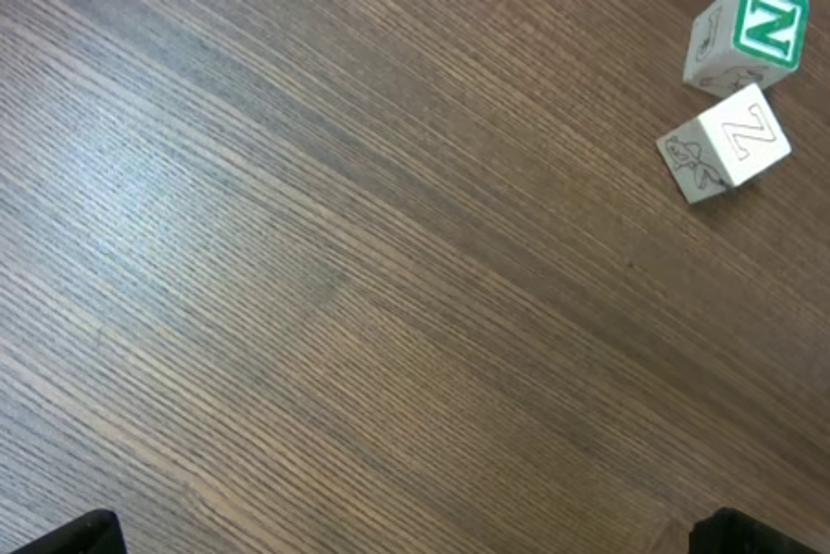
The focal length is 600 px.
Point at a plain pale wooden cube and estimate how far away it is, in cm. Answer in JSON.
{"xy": [730, 144], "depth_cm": 22.4}
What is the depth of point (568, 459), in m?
0.239
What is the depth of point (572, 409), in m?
0.240
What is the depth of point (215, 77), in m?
0.222
